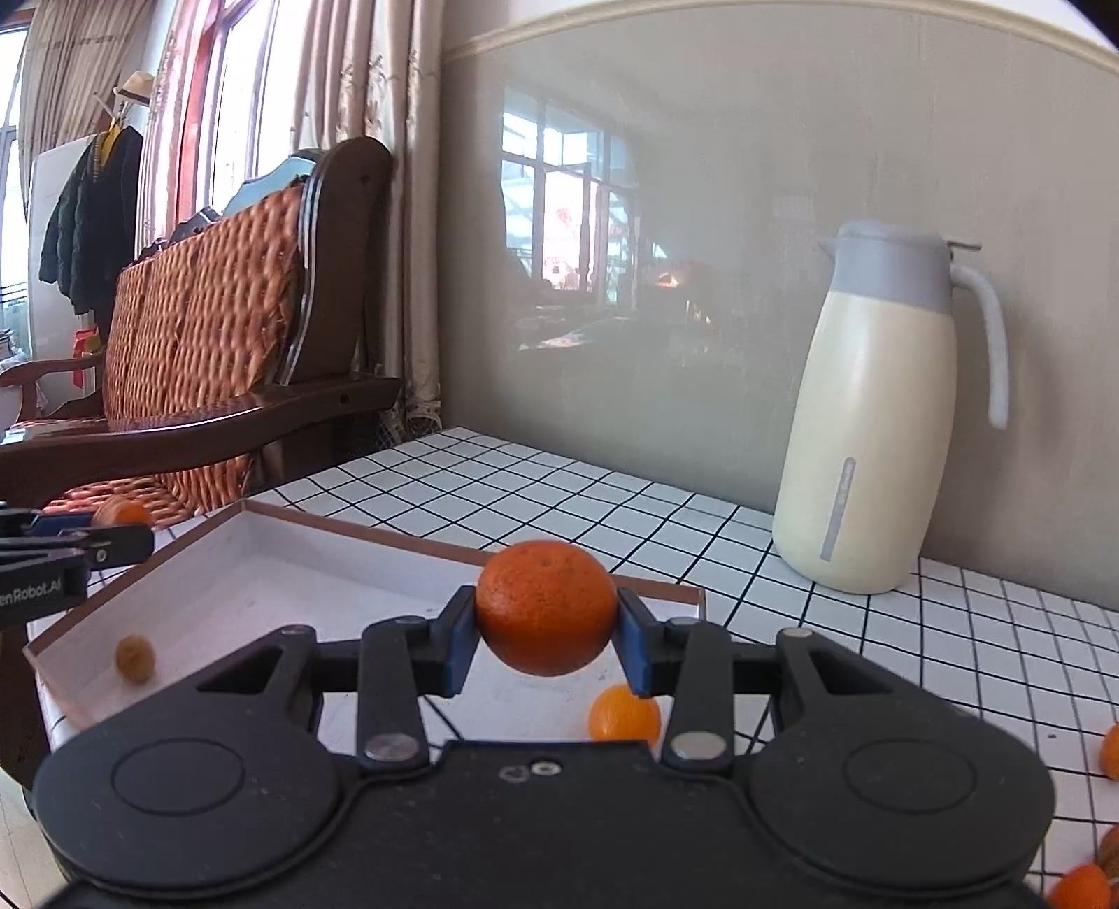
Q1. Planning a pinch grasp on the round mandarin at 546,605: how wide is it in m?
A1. 0.034

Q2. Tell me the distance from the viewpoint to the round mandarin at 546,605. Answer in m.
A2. 0.121

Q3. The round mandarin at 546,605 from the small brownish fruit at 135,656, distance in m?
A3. 0.265

